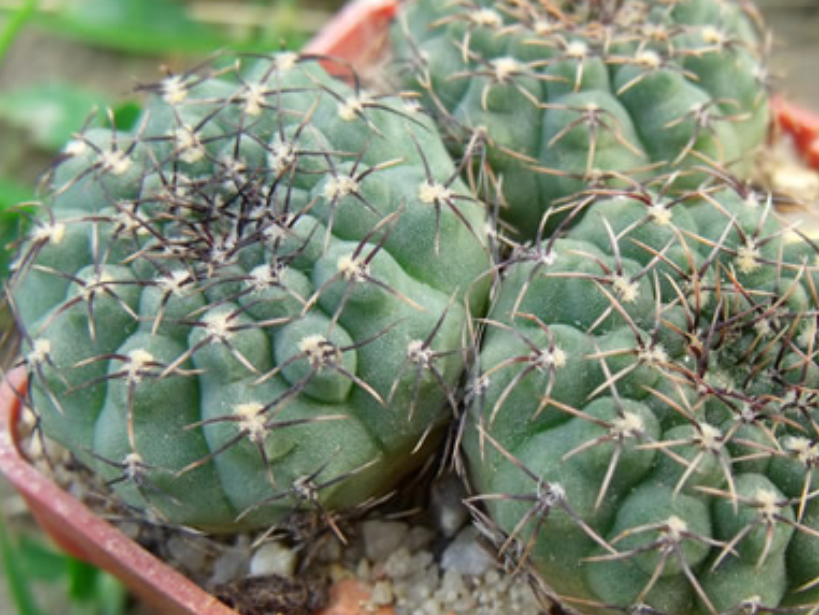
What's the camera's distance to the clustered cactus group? approximately 131 mm
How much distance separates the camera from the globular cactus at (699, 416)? approximately 121 mm
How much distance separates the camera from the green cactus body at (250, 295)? approximately 123 mm
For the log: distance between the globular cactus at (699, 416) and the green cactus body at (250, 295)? approximately 34 mm
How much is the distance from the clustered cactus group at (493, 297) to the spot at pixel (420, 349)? approximately 9 mm
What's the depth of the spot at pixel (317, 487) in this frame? approximately 126 mm
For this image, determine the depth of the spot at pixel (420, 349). approximately 125 mm
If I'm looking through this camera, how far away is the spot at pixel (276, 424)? approximately 122 mm
